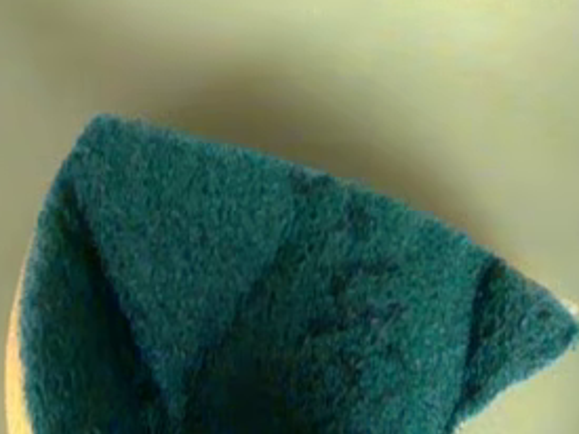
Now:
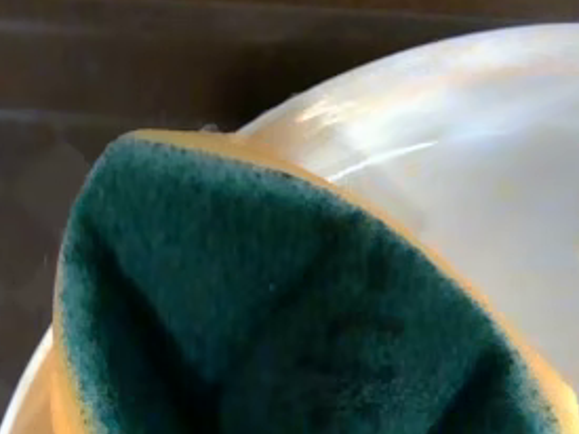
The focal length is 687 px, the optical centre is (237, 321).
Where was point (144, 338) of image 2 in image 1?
moved
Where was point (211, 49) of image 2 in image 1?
out of view
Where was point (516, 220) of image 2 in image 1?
out of view
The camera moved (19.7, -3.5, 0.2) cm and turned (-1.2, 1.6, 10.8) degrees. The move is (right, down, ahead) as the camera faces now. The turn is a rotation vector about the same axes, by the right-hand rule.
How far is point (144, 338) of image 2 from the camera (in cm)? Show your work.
Match in image 1: it moved, so can't triangulate
Depth ≈ 8.9 cm
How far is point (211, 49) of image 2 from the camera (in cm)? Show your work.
Match in image 1: out of view, so can't triangulate
Depth ≈ 11.8 cm
